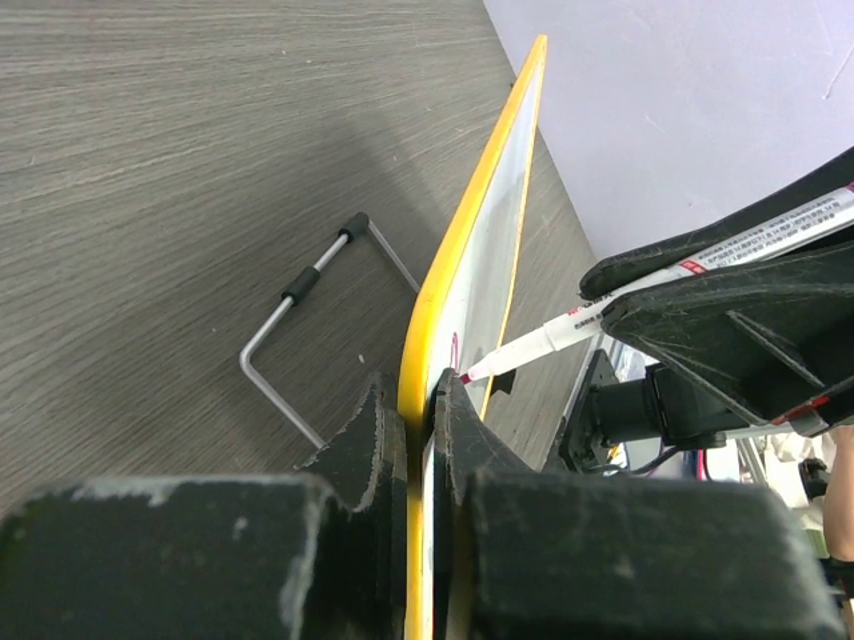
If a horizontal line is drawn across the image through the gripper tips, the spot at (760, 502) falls below it.
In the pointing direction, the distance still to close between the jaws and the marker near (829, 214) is 3.4 centimetres.
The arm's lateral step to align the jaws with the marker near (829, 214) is 11.6 centimetres right.
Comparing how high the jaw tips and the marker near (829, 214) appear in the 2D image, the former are lower.
